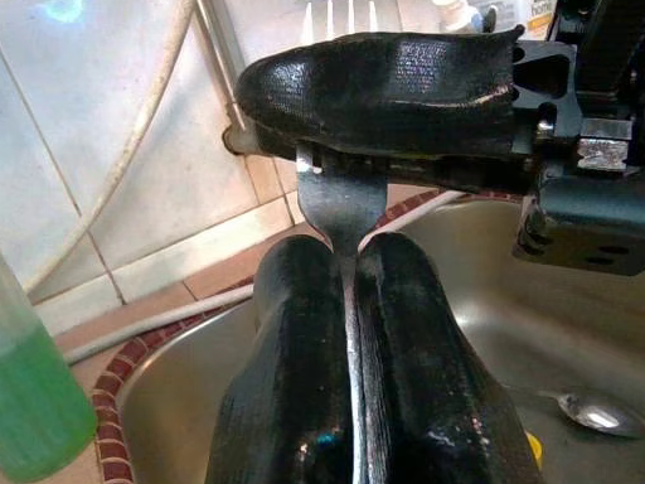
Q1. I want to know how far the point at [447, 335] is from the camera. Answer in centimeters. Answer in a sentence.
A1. The point at [447, 335] lies at roughly 7.0 centimeters from the camera.

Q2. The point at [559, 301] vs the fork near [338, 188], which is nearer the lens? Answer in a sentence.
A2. Between the point at [559, 301] and the fork near [338, 188], the one more in the foreground is the fork near [338, 188].

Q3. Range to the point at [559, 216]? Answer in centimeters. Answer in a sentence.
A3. In camera coordinates, the point at [559, 216] has a depth of 10.4 centimeters.

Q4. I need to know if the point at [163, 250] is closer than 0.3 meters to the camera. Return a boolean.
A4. false

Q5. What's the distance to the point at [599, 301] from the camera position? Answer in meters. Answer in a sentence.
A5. Measured from the camera, the point at [599, 301] is 0.460 meters away.

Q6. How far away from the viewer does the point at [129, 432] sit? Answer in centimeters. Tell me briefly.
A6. The point at [129, 432] sits 33.7 centimeters from the camera.

